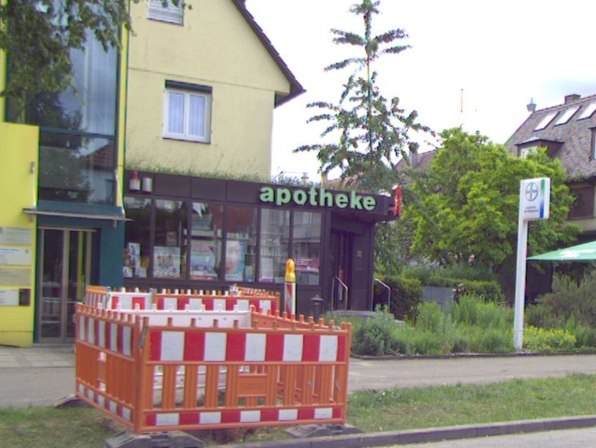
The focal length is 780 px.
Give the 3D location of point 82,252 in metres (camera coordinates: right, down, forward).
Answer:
(-4.06, 0.55, 15.08)

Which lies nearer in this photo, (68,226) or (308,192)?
(68,226)

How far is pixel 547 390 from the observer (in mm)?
10179

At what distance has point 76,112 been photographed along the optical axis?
17.0 metres

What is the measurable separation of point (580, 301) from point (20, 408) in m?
13.2

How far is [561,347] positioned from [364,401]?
8400mm

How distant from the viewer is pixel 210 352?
717cm

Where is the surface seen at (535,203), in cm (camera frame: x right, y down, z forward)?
(492, -41, 1579)

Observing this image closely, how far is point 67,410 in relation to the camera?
790cm

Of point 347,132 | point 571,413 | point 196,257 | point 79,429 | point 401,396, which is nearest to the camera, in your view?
point 79,429

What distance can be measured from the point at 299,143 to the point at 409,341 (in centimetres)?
1521

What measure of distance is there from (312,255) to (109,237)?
569 centimetres

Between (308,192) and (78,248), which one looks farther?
(308,192)

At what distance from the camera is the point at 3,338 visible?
14205 mm

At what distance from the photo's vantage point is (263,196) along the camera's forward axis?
18642 millimetres

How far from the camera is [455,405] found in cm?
902

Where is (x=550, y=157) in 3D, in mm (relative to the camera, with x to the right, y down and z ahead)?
(11545, -2904, 34918)

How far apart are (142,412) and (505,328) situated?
10.2 m

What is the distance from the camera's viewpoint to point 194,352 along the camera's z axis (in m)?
7.09

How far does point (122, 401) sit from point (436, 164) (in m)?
28.1

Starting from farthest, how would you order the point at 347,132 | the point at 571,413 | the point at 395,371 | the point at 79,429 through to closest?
the point at 347,132
the point at 395,371
the point at 571,413
the point at 79,429

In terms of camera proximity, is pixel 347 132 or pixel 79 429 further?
pixel 347 132

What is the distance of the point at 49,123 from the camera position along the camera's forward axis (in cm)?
1467
